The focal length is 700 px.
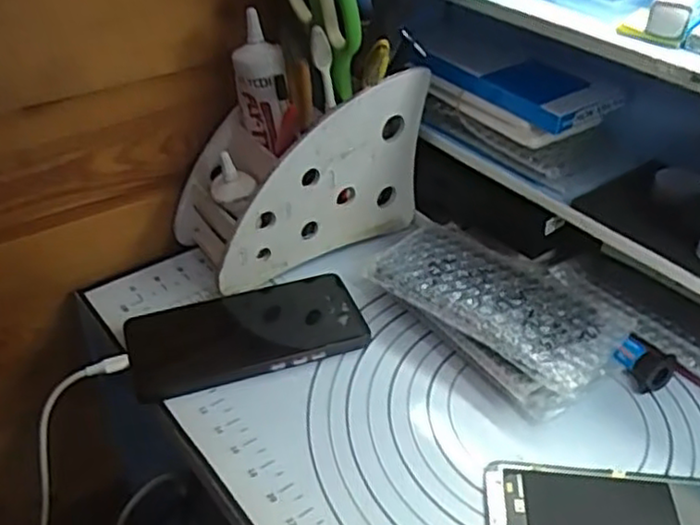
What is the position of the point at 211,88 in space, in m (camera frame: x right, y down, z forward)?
(-0.100, -0.126, 0.509)

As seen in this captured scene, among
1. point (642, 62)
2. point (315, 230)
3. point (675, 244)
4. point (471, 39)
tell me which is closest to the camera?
point (642, 62)

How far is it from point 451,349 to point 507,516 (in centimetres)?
12.9

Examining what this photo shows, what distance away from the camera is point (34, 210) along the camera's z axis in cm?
47.7

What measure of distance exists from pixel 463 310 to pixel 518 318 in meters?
0.035

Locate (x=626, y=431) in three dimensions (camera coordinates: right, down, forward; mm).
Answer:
(173, 106, 442)

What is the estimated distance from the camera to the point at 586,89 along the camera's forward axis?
504mm

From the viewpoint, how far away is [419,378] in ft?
1.557

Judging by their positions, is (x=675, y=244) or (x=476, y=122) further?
(x=476, y=122)

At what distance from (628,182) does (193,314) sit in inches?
12.86

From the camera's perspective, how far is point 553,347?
0.439 m

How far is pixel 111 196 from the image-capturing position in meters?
0.512

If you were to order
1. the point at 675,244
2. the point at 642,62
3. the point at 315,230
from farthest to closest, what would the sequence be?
the point at 315,230
the point at 675,244
the point at 642,62

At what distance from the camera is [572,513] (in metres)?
0.395

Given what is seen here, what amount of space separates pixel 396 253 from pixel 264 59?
6.41 inches

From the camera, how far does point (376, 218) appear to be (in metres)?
0.574

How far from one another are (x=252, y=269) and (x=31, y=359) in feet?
0.604

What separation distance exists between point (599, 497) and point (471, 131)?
272 mm

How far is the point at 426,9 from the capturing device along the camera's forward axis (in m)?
0.465

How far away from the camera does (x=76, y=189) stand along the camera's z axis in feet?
1.607

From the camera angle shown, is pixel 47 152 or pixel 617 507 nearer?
pixel 617 507

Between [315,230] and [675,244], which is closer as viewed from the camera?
[675,244]

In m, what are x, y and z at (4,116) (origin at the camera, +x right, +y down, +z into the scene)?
(-0.215, -0.091, 0.437)
